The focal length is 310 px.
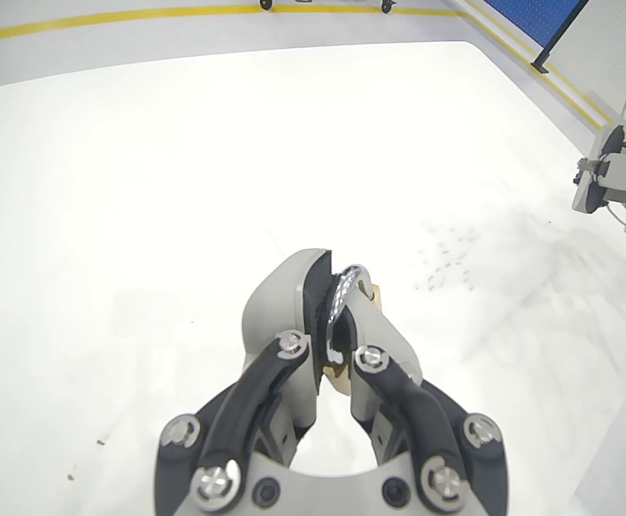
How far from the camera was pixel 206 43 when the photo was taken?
1.67 meters

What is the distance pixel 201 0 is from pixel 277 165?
7.132 ft

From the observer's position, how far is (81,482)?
0.17 m

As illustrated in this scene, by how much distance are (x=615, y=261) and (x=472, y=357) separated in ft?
1.12

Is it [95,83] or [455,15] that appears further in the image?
[455,15]

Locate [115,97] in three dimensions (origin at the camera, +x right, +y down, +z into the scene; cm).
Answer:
(-19.4, -15.7, 31.7)

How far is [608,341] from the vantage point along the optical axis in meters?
0.33

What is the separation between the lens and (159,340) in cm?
22.2

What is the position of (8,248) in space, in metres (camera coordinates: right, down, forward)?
(-0.221, -0.007, 0.228)

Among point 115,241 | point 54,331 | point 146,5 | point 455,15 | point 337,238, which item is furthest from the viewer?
point 455,15

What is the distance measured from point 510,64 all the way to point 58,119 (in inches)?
125.94

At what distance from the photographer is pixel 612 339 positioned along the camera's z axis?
13.03 inches

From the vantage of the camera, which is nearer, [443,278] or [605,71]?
[443,278]

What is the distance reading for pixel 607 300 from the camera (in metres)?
0.36

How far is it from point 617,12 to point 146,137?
329.8 centimetres

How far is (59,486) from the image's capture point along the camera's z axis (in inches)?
6.73

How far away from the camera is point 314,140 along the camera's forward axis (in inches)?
14.00

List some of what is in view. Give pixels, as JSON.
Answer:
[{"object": "silver shackle", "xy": [345, 284]}]
